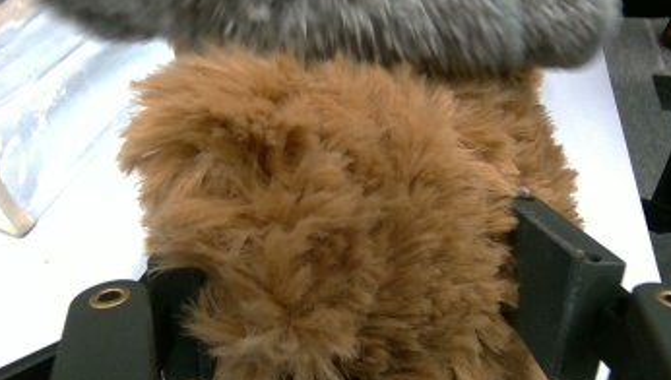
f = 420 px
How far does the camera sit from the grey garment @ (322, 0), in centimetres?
9.5
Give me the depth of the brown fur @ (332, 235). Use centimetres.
7.3
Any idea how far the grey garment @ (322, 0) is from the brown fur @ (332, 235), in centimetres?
5.6
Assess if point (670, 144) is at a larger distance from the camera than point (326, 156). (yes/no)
yes
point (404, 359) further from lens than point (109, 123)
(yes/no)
no
